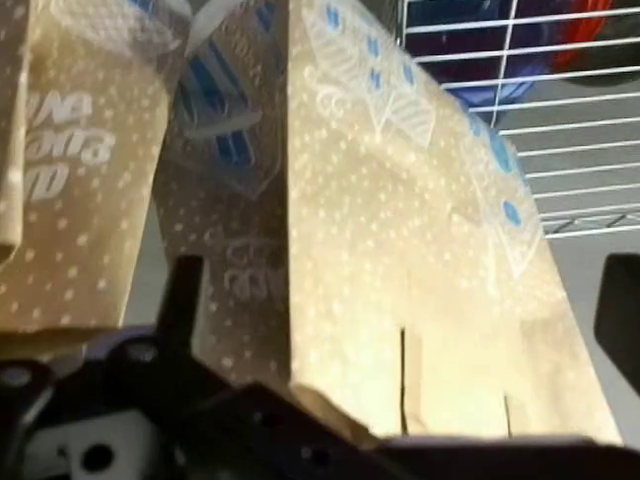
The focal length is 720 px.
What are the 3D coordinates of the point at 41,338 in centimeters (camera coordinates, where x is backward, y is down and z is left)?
(-27.5, 3.8, 10.8)

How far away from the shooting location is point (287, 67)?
406mm

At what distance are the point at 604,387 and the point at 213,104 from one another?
61.2 centimetres

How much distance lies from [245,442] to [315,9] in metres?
0.409

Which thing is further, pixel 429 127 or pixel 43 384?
pixel 429 127

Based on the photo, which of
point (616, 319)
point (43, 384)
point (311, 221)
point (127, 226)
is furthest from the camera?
point (311, 221)

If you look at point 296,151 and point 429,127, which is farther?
point 429,127

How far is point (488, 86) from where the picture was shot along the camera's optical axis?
2.880ft

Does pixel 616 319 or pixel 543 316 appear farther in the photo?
pixel 543 316

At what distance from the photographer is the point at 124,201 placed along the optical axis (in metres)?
0.307

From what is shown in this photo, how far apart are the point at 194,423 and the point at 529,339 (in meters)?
0.432

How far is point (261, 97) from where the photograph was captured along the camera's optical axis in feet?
1.549

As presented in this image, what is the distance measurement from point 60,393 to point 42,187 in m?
0.210

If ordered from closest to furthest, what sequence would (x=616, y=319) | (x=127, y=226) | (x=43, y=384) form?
(x=43, y=384) < (x=616, y=319) < (x=127, y=226)

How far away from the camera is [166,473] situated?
116 mm

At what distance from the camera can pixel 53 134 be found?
1.043 feet

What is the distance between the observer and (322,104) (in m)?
0.410

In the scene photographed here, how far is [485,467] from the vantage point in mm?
95

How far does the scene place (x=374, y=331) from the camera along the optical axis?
36.2cm

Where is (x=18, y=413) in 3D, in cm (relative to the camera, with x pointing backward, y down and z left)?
(-9.8, 2.4, 4.1)

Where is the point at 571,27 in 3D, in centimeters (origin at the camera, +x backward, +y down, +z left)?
(-84.5, -24.5, -28.8)

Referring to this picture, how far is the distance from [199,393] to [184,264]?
0.052 meters

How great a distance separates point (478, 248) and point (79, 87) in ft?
0.919
